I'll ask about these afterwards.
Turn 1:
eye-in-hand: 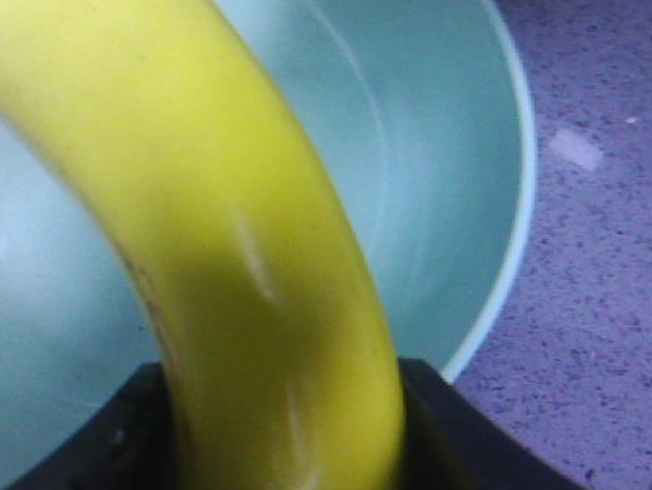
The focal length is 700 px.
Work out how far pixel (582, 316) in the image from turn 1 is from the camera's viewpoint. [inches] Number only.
11.1

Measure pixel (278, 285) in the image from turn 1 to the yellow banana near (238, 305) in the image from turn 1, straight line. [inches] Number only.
0.2

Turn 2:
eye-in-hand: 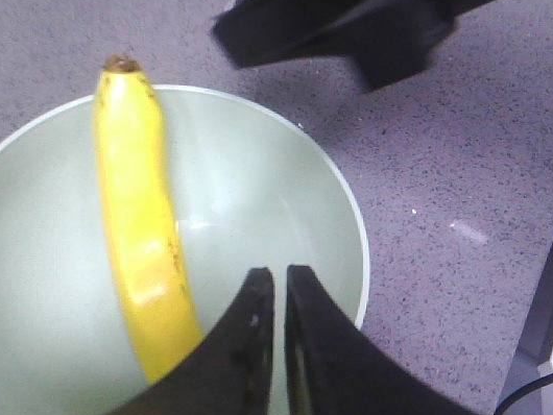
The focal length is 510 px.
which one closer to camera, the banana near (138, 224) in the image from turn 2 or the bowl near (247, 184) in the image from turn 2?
banana

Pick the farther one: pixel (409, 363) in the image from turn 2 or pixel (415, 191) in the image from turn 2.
pixel (415, 191) in the image from turn 2

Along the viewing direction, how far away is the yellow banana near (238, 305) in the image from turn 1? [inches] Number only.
3.3

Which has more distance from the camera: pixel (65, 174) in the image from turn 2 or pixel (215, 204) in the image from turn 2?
pixel (215, 204) in the image from turn 2

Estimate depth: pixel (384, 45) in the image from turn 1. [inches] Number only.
9.1

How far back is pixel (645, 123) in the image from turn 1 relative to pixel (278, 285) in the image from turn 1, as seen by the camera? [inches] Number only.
9.2

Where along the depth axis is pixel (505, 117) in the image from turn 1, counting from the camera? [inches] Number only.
7.7

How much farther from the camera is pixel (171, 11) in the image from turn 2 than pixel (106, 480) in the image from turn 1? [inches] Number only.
15.0

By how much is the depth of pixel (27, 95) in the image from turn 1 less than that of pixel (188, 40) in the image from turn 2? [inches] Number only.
14.0

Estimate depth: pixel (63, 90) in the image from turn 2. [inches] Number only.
15.5

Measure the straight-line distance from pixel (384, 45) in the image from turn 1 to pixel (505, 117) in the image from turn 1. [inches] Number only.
2.2

